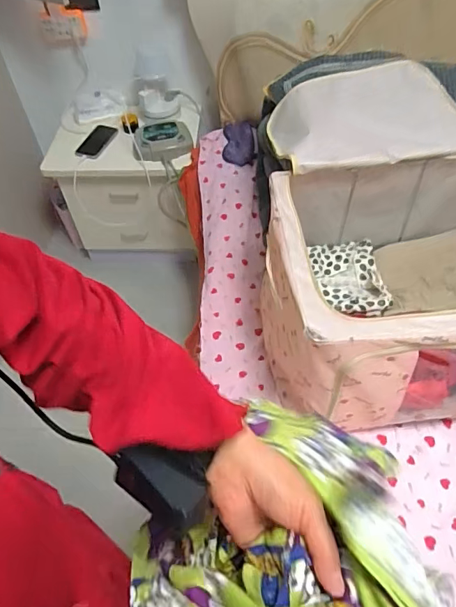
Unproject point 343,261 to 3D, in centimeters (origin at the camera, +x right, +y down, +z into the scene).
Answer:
(26.3, -9.6, 104.0)

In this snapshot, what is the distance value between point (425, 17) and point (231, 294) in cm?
93.3

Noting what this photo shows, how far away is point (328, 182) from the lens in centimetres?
91.1

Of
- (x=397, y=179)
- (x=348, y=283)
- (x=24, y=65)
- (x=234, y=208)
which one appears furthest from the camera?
(x=24, y=65)

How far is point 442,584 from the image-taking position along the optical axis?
396 mm

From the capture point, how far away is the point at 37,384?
0.343m

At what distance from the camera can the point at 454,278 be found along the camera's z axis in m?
0.978

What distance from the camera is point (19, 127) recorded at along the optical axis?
5.123ft

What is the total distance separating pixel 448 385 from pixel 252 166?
2.644 feet

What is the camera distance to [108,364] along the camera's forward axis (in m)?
0.322

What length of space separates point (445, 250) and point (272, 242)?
1.509ft

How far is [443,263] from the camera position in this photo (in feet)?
3.365

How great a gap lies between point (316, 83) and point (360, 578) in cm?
97.7

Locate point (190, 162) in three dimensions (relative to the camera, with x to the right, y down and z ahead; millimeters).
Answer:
(-113, -427, 1368)

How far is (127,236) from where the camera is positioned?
1.583 meters

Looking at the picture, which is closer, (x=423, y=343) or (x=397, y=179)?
(x=423, y=343)

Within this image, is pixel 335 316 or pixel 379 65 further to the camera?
pixel 379 65

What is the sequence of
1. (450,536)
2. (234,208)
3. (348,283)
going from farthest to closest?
(234,208) > (348,283) > (450,536)

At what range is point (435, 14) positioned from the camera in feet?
4.026

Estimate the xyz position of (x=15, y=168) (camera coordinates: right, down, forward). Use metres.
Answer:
(-0.756, -0.480, 1.609)

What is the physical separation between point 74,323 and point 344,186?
73.3cm

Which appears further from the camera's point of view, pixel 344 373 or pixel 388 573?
pixel 344 373

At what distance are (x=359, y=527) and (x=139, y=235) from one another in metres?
1.388
